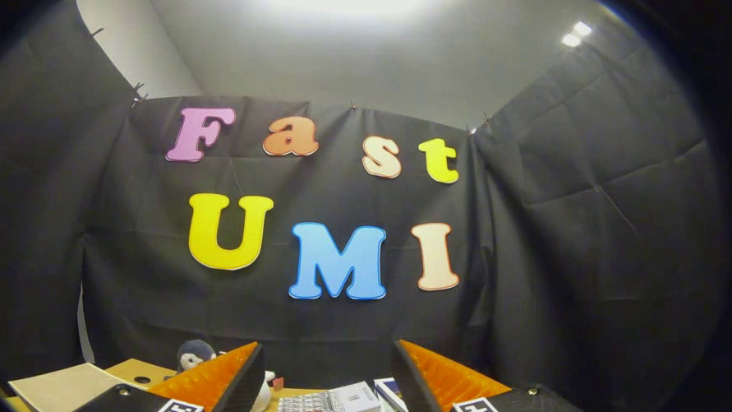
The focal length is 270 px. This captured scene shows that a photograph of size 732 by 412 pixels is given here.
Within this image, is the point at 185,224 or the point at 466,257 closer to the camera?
the point at 185,224

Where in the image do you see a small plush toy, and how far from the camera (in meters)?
[195, 354], 0.427 meters

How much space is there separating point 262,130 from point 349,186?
0.496 m

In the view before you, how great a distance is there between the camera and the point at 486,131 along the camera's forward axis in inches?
49.88

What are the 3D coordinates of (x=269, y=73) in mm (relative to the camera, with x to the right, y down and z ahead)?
(-924, -1626, 2376)

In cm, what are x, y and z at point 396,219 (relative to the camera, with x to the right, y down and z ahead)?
(12.5, 6.3, 109.3)

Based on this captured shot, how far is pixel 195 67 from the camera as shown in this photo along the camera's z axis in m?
2.184

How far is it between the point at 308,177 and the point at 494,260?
0.865 meters

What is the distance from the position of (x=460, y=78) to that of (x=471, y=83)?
12.6 centimetres

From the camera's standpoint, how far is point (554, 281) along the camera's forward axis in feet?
2.314

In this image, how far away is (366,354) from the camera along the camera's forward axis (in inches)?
32.92

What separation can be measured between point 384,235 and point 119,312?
113.3 centimetres

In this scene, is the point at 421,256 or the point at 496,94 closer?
the point at 421,256

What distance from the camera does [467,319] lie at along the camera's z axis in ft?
3.190

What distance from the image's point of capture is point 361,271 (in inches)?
38.08

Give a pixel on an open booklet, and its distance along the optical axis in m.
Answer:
(327,408), 0.428 m

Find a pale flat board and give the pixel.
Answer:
[60, 390]

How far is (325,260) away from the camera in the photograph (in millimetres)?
950

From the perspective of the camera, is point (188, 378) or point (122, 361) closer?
point (188, 378)

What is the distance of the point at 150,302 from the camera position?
27.20 inches
